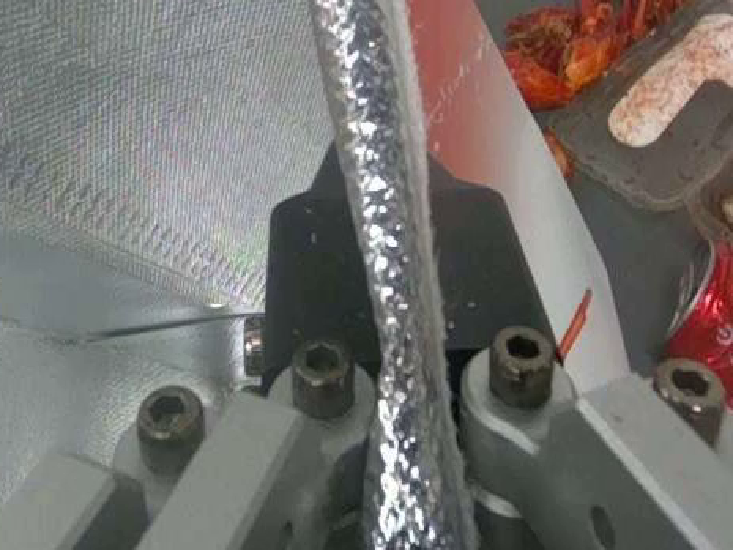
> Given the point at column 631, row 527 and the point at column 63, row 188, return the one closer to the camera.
point at column 631, row 527
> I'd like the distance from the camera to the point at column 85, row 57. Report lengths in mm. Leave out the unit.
166
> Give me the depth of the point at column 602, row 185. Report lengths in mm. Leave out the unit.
481
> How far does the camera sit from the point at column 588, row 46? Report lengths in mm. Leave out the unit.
533
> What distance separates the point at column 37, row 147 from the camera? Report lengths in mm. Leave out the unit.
172
